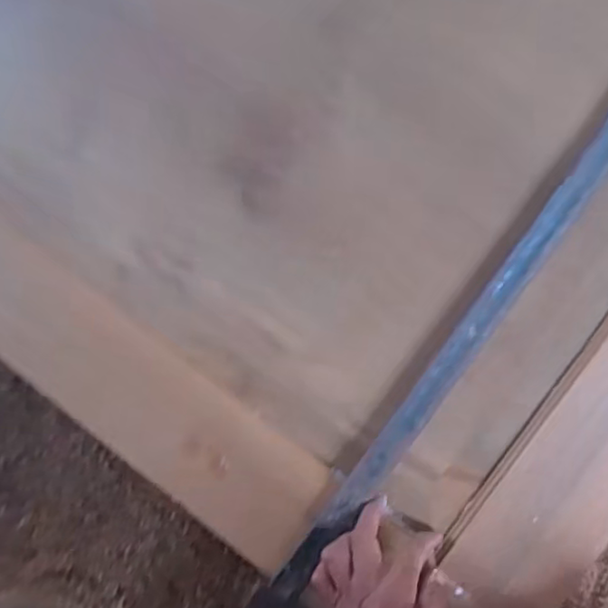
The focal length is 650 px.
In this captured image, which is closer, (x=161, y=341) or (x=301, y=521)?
(x=301, y=521)

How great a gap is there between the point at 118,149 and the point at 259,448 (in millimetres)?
331

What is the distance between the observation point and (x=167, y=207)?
0.720 metres

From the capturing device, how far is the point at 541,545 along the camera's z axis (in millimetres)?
531

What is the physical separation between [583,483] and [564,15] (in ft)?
1.405

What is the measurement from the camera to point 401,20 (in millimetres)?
657

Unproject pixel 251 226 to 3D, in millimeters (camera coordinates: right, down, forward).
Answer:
(-42, -72, 696)

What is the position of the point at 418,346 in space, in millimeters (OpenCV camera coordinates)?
(113, 43, 611)

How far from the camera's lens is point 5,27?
2.674 ft

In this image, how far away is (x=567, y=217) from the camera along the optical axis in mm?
559

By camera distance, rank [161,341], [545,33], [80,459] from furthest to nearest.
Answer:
1. [80,459]
2. [161,341]
3. [545,33]

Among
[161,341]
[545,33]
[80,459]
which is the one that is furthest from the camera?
[80,459]

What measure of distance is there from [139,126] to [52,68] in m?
0.125

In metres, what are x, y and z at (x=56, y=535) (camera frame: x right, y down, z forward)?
(-0.319, 0.321, 0.951)

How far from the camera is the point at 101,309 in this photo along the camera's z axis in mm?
720

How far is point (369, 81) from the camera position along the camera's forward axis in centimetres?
66.1

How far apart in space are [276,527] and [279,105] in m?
0.410

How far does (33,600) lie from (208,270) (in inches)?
20.45

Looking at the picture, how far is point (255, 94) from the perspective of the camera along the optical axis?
0.692 metres

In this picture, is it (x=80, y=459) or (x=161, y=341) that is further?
(x=80, y=459)

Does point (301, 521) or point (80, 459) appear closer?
point (301, 521)

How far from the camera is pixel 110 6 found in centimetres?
75.8

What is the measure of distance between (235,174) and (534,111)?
297 mm
